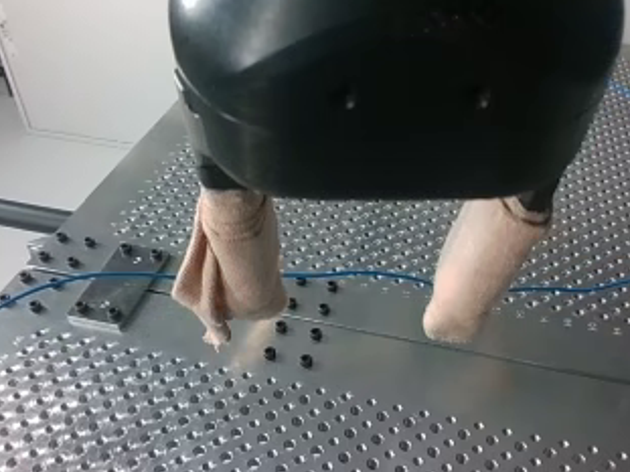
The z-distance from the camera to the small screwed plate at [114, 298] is 54.2 cm.
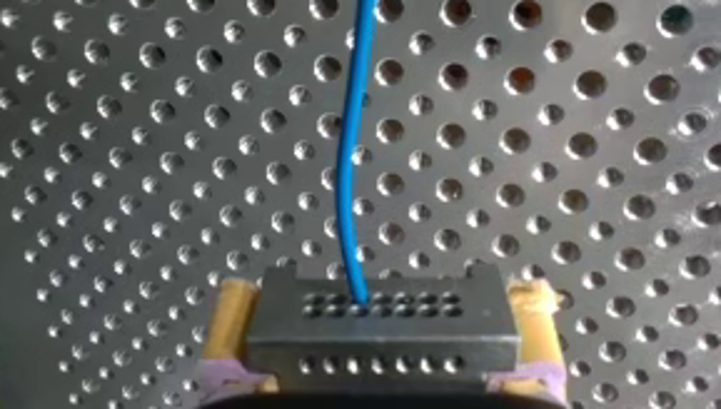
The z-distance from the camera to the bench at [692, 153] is 22.5 cm.
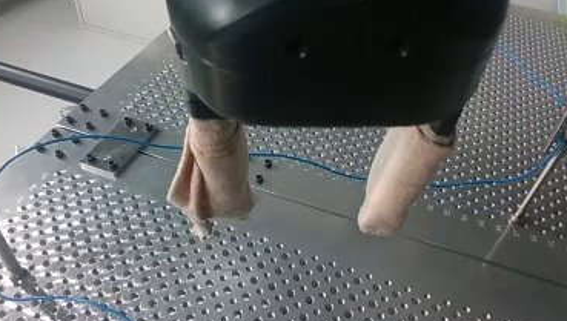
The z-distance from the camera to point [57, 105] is 178.1 cm.
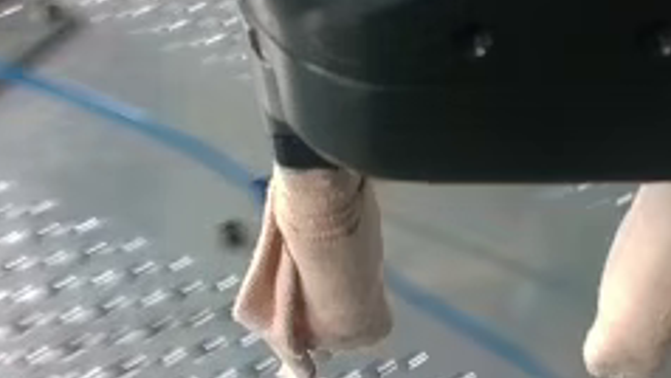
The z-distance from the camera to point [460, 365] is 32.4 cm.
